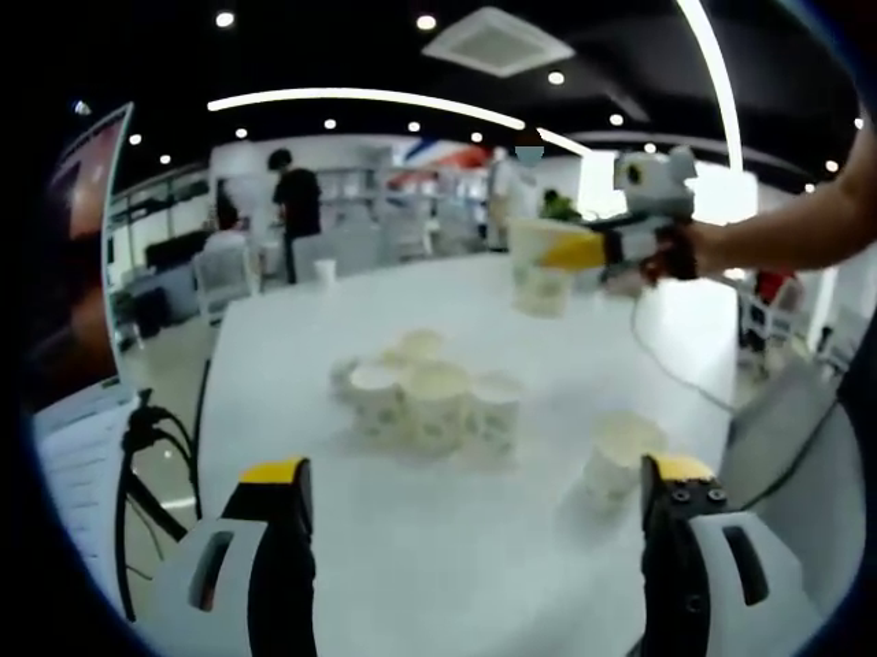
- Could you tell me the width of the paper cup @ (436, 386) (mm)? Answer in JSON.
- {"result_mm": 55}
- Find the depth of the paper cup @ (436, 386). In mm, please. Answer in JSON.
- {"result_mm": 286}
